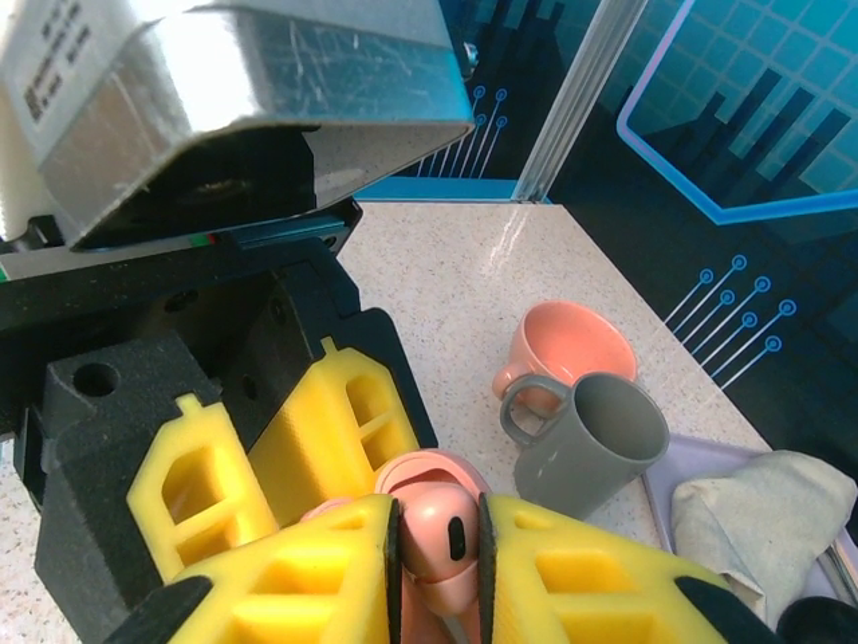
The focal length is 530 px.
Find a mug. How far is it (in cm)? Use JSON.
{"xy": [555, 468], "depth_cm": 40.5}
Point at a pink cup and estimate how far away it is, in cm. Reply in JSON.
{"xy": [565, 342], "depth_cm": 54.4}
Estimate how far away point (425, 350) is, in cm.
53.4
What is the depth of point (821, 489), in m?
0.50
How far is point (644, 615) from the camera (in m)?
0.06
